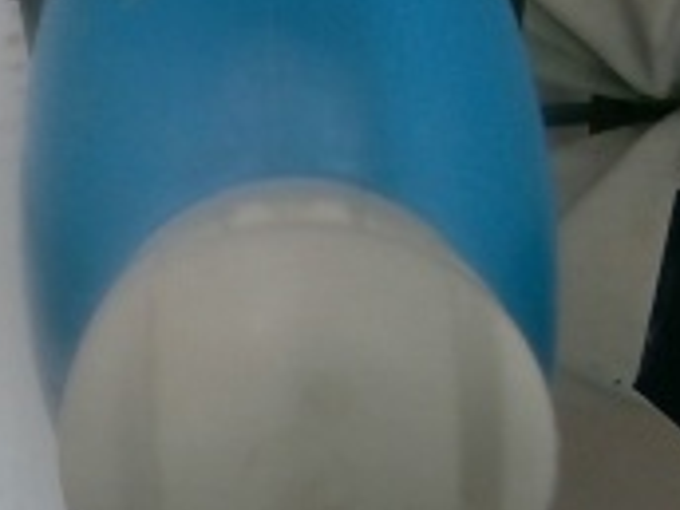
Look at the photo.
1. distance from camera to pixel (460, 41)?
It's roughly 6.3 cm from the lens.
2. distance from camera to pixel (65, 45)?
It's roughly 6.4 cm from the lens.
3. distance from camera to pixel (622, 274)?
It's roughly 47.1 cm from the lens.
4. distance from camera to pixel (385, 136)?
It's roughly 5.7 cm from the lens.
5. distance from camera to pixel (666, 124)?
It's roughly 50.3 cm from the lens.
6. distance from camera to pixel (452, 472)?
It's roughly 4.3 cm from the lens.
